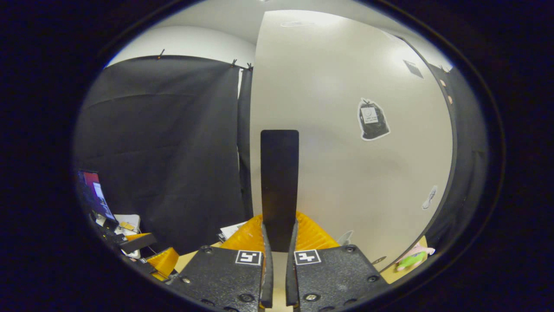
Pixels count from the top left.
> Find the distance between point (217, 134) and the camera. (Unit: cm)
58.1 cm.
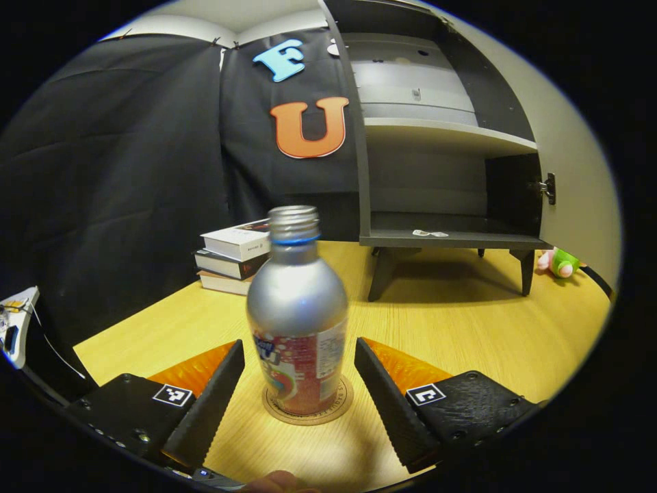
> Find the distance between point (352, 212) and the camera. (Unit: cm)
74.2 cm.
